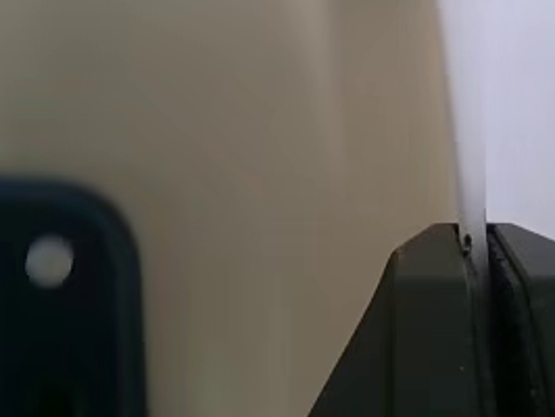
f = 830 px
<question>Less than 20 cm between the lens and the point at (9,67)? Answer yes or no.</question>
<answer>Yes</answer>
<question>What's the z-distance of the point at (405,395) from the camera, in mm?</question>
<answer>64 mm</answer>
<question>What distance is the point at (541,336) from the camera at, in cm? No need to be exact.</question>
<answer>7 cm</answer>
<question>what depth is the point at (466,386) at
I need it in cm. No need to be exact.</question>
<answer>6 cm</answer>
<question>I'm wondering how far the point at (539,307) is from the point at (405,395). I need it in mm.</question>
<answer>15 mm</answer>
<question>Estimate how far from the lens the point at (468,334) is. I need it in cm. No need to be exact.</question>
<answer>7 cm</answer>
